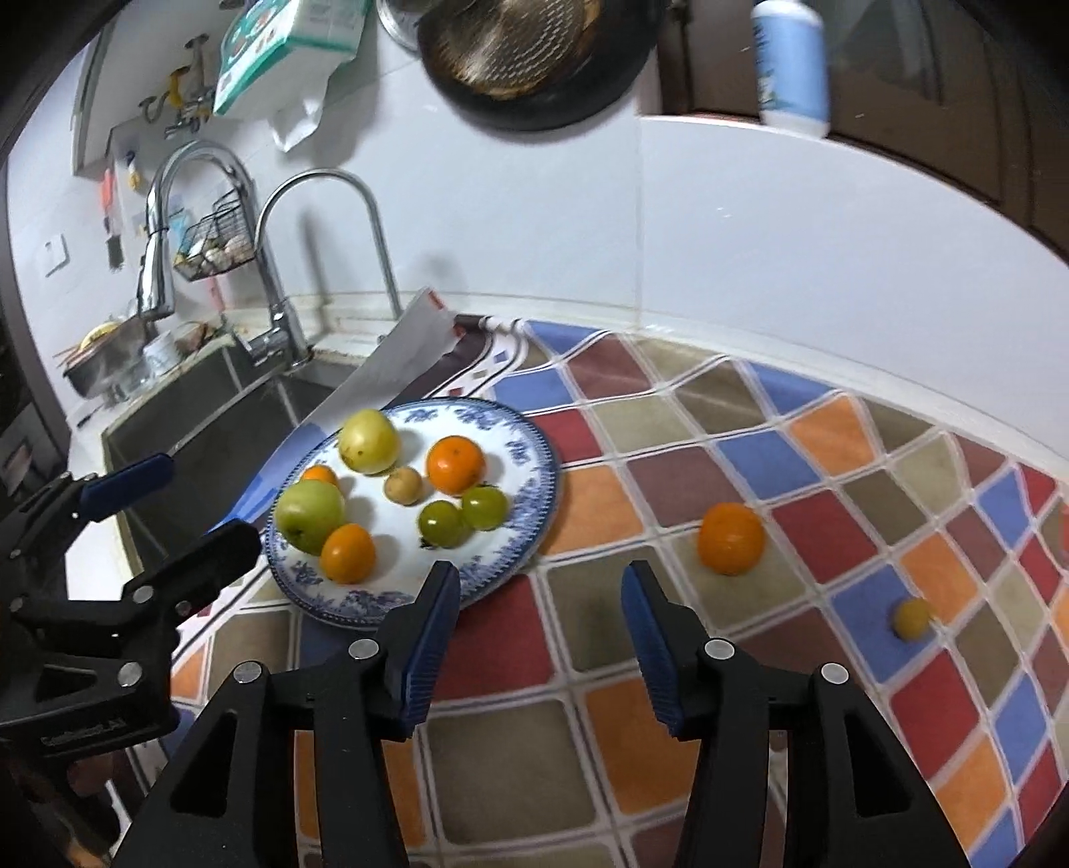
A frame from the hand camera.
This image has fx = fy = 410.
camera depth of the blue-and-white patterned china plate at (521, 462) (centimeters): 28.9
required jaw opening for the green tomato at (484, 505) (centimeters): 2.9
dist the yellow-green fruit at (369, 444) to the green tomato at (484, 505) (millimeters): 103
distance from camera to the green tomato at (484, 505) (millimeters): 242
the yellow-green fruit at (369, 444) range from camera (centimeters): 27.7
